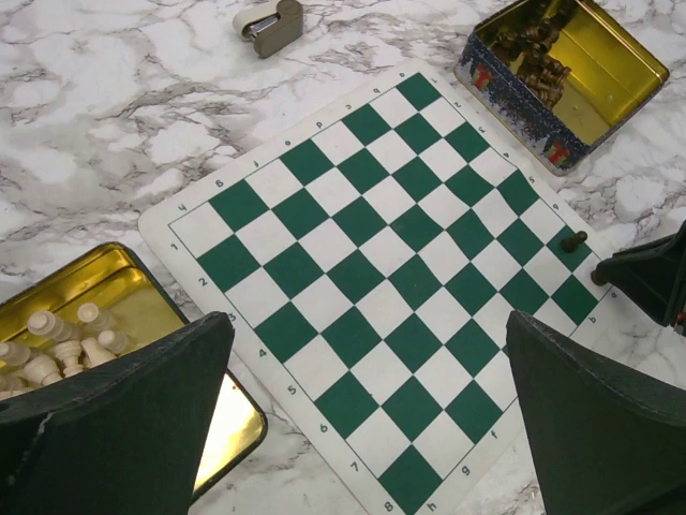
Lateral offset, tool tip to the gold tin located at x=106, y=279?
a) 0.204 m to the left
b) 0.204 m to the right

a

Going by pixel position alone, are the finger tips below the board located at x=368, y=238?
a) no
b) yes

b

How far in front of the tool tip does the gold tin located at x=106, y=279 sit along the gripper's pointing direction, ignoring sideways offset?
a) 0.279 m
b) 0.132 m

b

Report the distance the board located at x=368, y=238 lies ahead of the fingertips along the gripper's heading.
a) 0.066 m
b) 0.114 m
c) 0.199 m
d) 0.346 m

c

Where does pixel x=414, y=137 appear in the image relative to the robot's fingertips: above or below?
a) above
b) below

a

